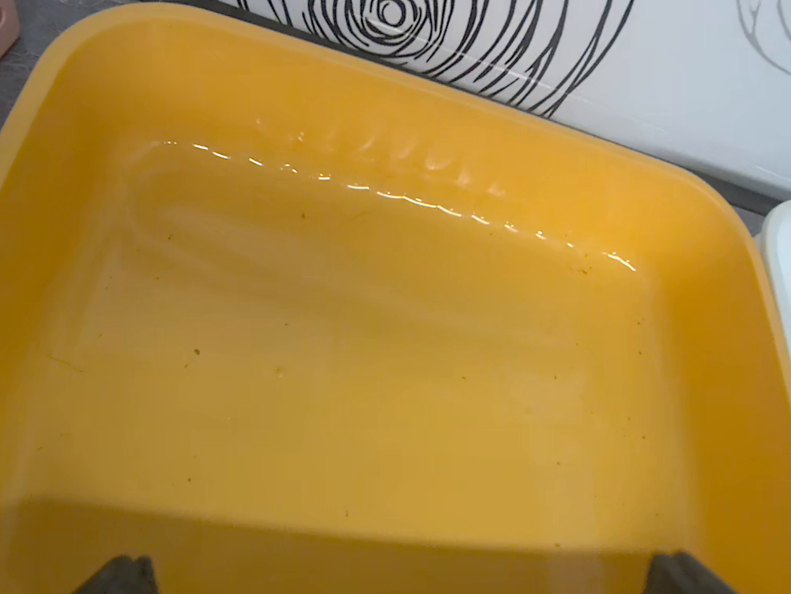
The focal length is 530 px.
In the photo, the yellow bin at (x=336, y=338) is found to the left of the gripper.
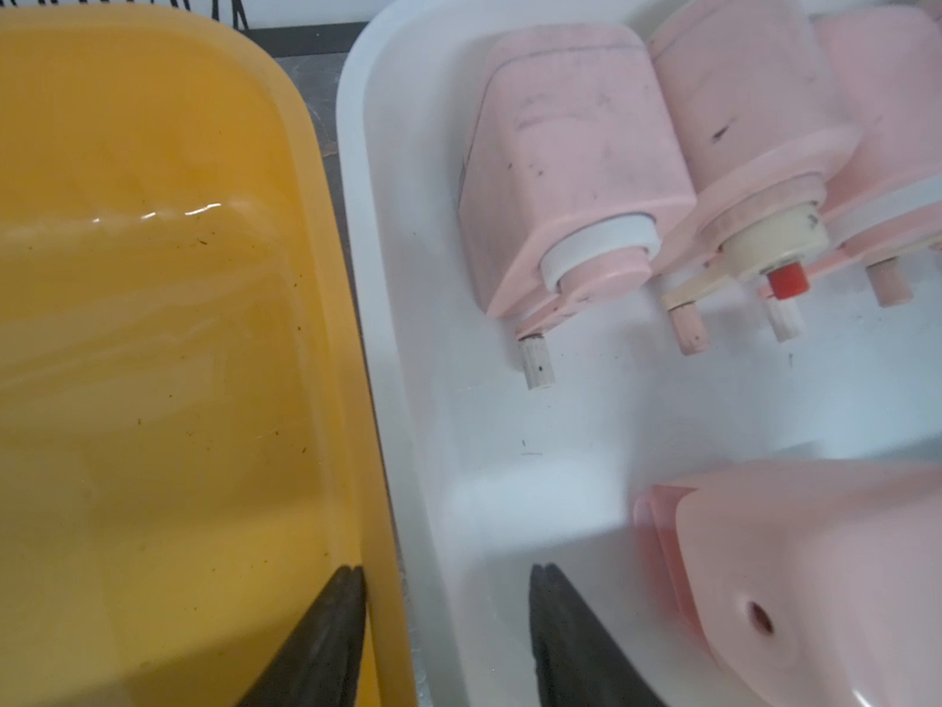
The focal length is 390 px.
In the photo, the yellow plastic bin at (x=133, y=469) is found to the left of the gripper.
